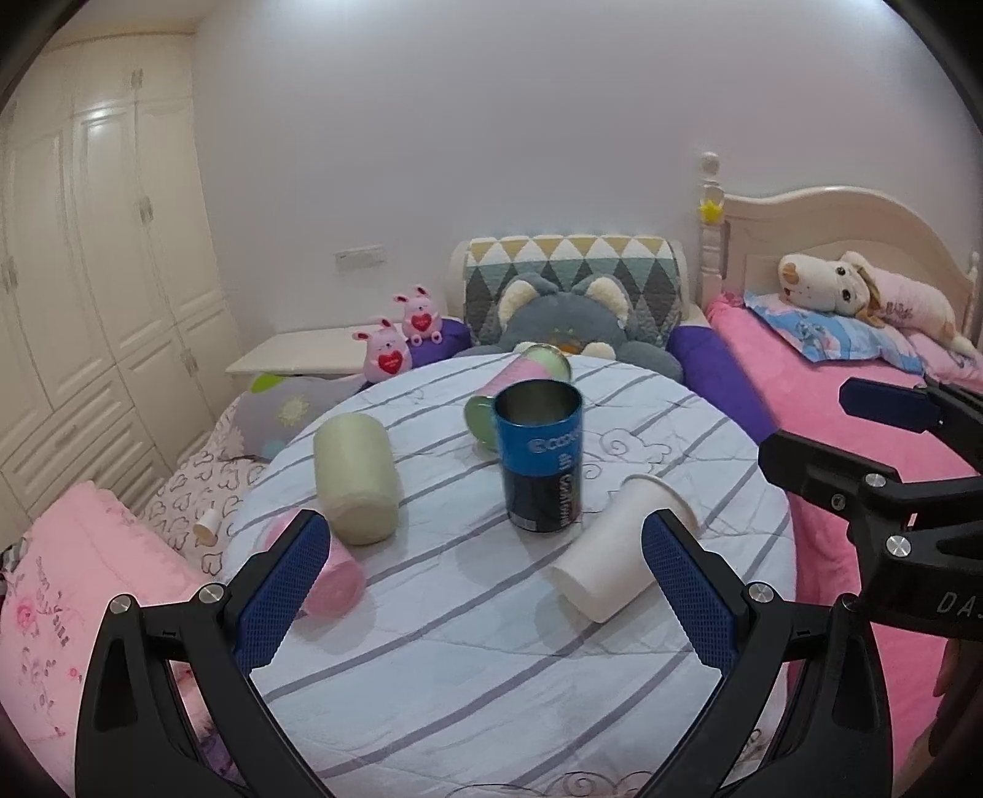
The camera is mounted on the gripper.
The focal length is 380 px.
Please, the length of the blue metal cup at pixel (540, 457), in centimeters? 12.1 centimeters end to end.
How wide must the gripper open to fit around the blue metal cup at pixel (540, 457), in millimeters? Probably around 59 millimeters.
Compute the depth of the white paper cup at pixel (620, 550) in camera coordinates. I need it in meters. 0.201 meters or so.
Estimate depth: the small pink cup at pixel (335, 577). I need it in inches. Roughly 8.6 inches.
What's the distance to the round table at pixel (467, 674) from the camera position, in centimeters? Roughly 19.2 centimeters.
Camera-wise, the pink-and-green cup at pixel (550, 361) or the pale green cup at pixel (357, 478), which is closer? The nearer one is the pale green cup.
